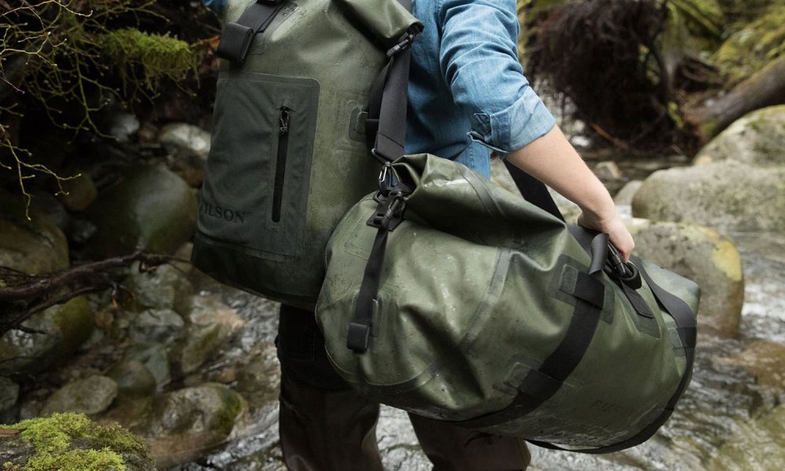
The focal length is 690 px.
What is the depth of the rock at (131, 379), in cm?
348.2
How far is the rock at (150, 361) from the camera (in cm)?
370.9
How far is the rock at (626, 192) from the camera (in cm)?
732.4
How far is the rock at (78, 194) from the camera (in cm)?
448.0
